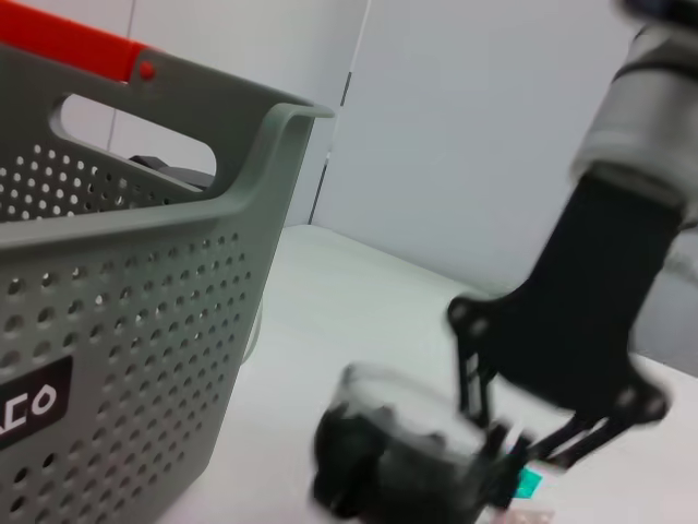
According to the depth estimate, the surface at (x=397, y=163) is 0.85 m from the camera.
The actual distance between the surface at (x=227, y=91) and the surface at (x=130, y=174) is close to 0.08 m.
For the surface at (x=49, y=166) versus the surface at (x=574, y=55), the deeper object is the surface at (x=574, y=55).
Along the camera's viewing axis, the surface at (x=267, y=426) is 0.39 m out.
